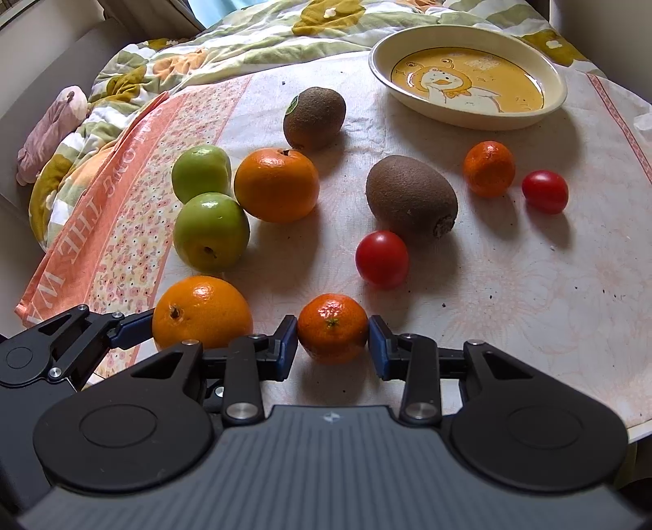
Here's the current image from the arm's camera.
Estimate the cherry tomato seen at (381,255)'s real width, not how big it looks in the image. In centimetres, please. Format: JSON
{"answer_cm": 2.9}
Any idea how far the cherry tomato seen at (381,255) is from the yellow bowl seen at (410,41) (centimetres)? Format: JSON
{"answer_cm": 27.5}
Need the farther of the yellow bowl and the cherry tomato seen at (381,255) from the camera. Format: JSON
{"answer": "yellow bowl"}
